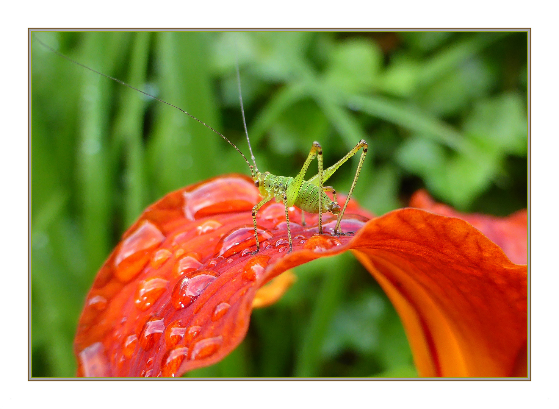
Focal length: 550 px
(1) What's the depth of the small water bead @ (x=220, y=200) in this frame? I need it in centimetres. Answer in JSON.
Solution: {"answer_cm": 5.7}
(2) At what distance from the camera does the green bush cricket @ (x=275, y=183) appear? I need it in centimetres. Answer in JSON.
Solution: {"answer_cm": 6.0}
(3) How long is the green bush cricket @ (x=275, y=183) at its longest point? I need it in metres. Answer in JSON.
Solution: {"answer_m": 0.038}
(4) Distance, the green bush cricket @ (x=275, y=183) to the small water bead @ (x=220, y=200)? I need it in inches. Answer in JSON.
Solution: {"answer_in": 0.3}
